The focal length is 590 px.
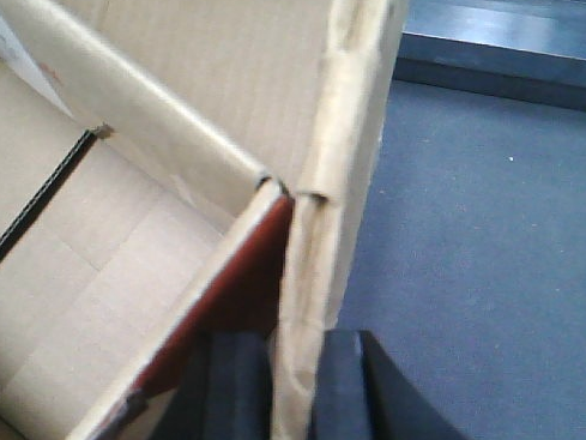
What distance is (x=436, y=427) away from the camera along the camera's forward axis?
0.257 feet

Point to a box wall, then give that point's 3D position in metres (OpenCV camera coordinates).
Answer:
(361,125), at (0.011, -0.016, 0.099)

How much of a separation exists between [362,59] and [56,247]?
24.9 cm

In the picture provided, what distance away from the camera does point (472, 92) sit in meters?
0.738

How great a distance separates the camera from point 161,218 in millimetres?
304

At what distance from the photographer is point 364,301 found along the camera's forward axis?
23.43 inches

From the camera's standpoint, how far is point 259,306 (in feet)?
0.424

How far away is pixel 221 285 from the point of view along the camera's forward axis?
0.108m

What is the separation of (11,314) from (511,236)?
19.41 inches

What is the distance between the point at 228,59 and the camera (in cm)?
27.6

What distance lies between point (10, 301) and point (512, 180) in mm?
542

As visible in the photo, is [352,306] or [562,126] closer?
[352,306]

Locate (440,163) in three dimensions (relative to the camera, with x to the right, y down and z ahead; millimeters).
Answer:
(169, -65, 687)

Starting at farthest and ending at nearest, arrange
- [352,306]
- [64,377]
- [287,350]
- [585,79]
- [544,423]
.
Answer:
[585,79] > [352,306] > [544,423] > [64,377] > [287,350]

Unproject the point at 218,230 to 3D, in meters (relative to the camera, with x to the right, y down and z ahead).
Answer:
(-0.038, 0.006, 0.303)

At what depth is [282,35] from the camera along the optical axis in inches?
10.73

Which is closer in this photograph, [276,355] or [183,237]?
[276,355]

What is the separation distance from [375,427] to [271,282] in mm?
47
